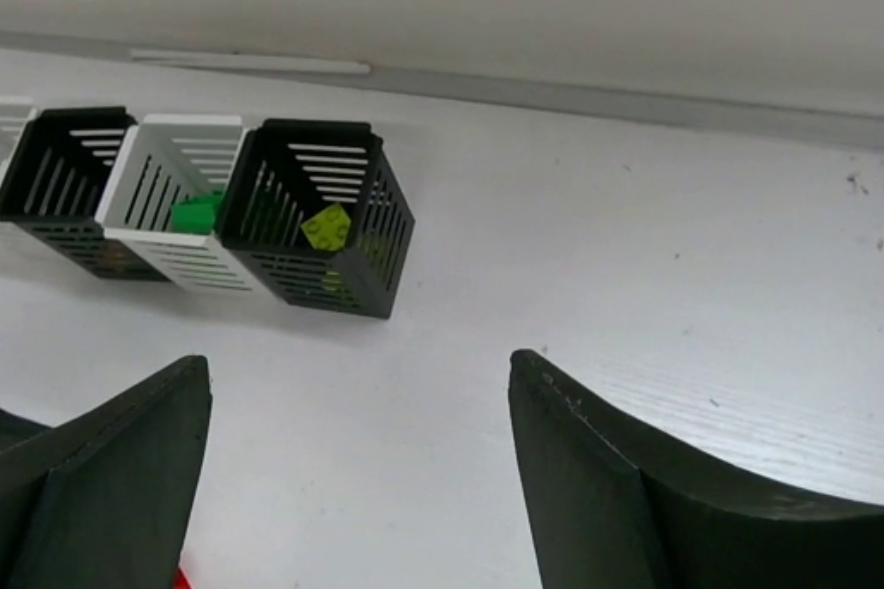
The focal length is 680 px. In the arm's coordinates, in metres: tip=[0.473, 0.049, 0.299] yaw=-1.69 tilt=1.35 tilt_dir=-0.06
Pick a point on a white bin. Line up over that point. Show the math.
White bin: pixel (175, 158)
Where the gripper would land: (488, 521)
Error right in the picture ≈ -0.185 m
Error up in the picture ≈ 0.231 m
Picture right, in the arm's axes = (cos(yaw), sin(yaw)) = (cos(-1.69), sin(-1.69)) = (-0.119, -0.993)
Picture up, in the arm's axes = (-sin(yaw), cos(yaw)) = (0.993, -0.119)
Move = error right · picture right + error up · picture up = -0.185 · (-0.119, -0.993) + 0.231 · (0.993, -0.119) = (0.251, 0.156) m
New position = tip + move = (0.473, 0.049) + (0.251, 0.156) = (0.724, 0.205) m
Distance to move = √(0.251² + 0.156²) = 0.296 m
Lined up before the move (within 0.02 m)? 0.296 ≥ 0.02, so no
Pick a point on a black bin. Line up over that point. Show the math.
Black bin: pixel (301, 167)
Where the gripper would land: (488, 521)
Error right in the picture ≈ -0.095 m
Error up in the picture ≈ 0.208 m
Picture right, in the arm's axes = (cos(yaw), sin(yaw)) = (cos(-1.69), sin(-1.69)) = (-0.119, -0.993)
Picture up, in the arm's axes = (-sin(yaw), cos(yaw)) = (0.993, -0.119)
Move = error right · picture right + error up · picture up = -0.095 · (-0.119, -0.993) + 0.208 · (0.993, -0.119) = (0.218, 0.070) m
New position = tip + move = (0.473, 0.049) + (0.218, 0.070) = (0.691, 0.119) m
Distance to move = √(0.218² + 0.070²) = 0.229 m
Lined up before the move (within 0.02 m)? 0.229 ≥ 0.02, so no
